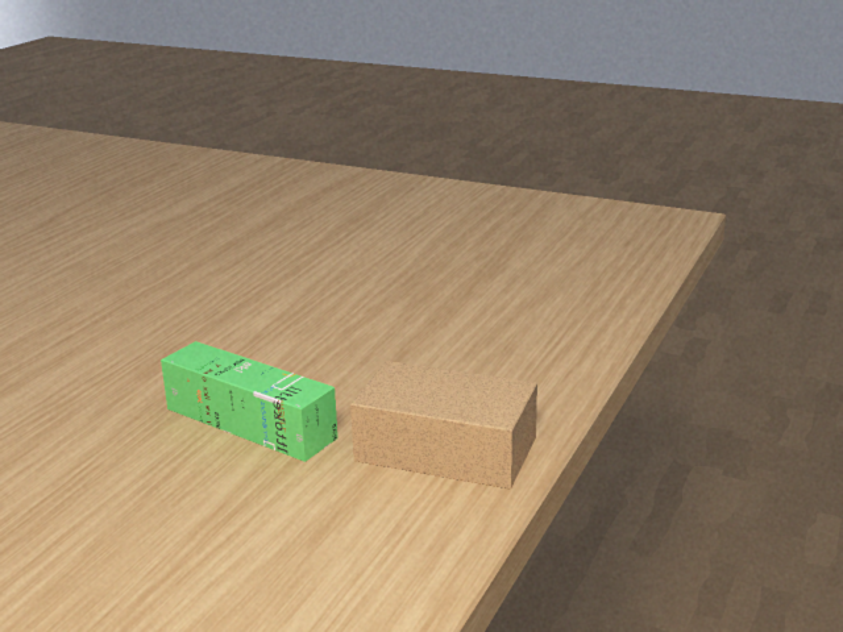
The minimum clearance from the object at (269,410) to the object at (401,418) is 20 millimeters.
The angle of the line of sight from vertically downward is 65°.
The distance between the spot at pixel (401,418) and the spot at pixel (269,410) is 87 millimeters.
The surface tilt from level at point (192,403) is 90°.
